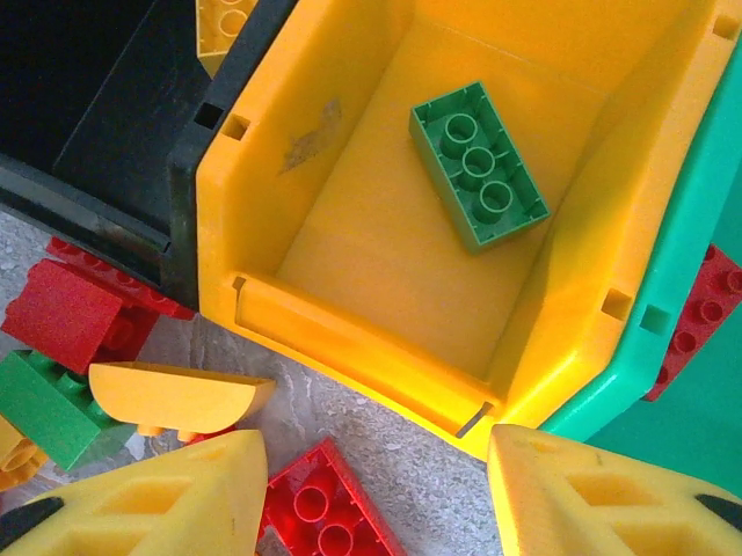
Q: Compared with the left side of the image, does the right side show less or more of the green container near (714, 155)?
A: more
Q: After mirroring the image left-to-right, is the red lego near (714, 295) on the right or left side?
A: left
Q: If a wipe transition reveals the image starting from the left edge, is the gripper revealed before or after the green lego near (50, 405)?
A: after
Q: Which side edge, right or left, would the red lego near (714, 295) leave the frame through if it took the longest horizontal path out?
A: left
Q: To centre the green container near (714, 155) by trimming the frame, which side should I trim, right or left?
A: left
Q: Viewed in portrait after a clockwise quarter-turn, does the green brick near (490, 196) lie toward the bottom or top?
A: bottom
